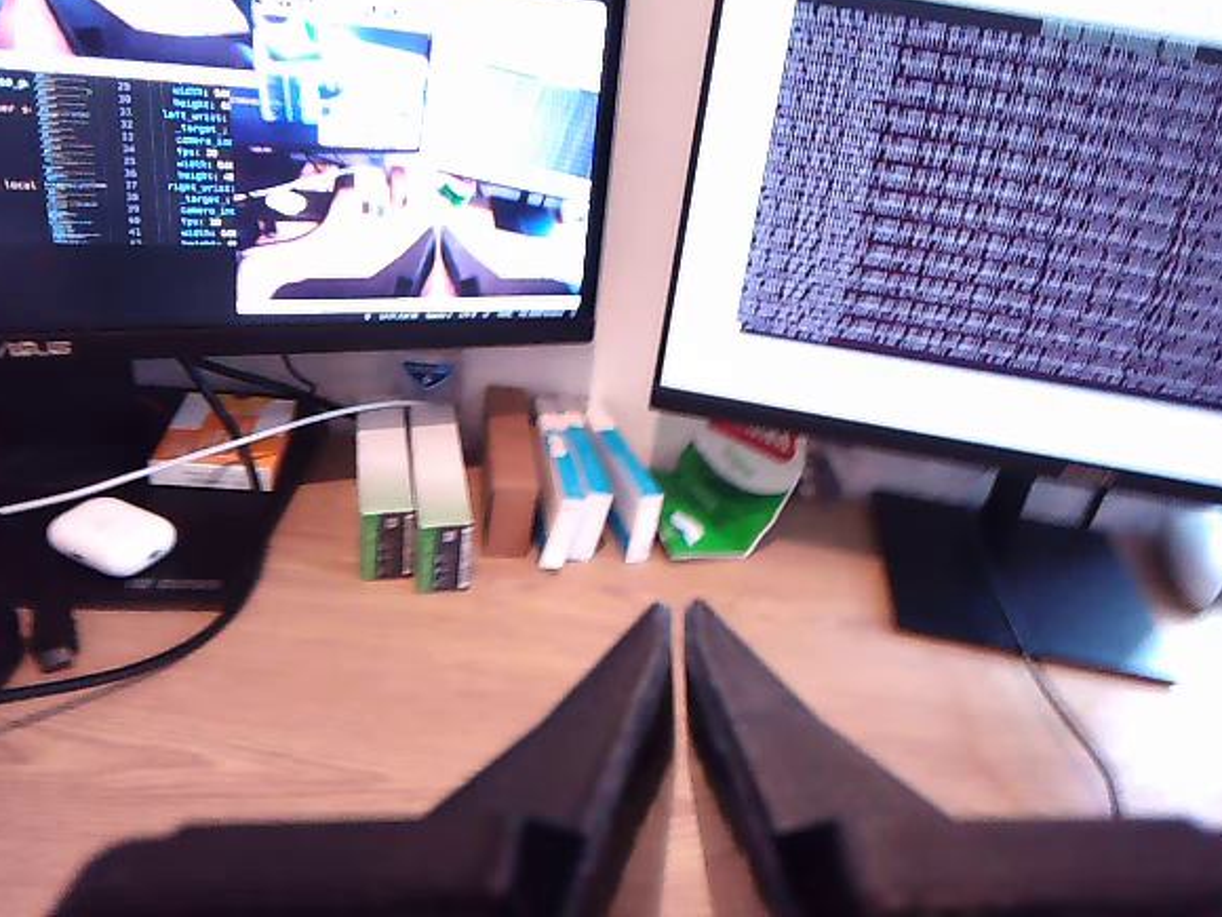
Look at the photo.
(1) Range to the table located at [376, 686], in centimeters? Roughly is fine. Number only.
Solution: 51
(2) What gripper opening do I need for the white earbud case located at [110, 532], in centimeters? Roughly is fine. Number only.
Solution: 6
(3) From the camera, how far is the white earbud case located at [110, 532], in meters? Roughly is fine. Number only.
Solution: 0.54
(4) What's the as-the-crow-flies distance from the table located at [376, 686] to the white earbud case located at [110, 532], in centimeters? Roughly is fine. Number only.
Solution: 18
